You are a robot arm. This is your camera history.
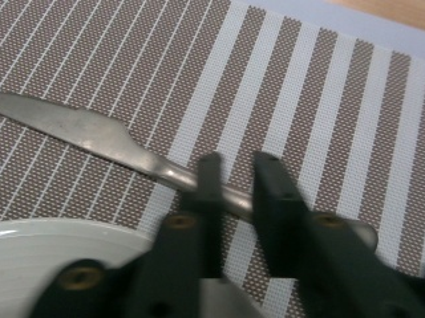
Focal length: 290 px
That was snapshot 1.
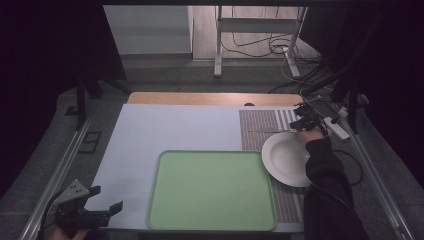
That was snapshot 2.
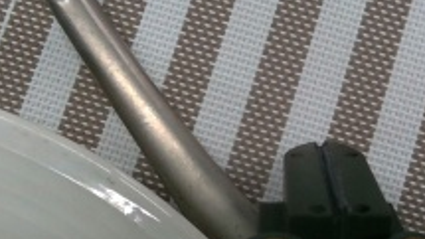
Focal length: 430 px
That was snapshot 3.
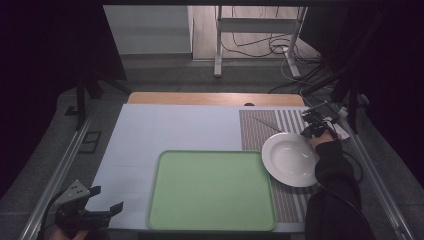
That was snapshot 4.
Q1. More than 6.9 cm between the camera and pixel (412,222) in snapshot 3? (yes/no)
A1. Yes.

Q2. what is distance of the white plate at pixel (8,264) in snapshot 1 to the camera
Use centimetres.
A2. Somewhere near 10 cm.

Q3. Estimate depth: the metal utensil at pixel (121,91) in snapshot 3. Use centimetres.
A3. The metal utensil at pixel (121,91) in snapshot 3 sits about 12 cm away.

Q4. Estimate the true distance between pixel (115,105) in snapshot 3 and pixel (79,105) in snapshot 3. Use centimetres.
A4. It comes to 1 cm.

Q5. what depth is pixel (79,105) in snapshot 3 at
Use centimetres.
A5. 12 cm or so.

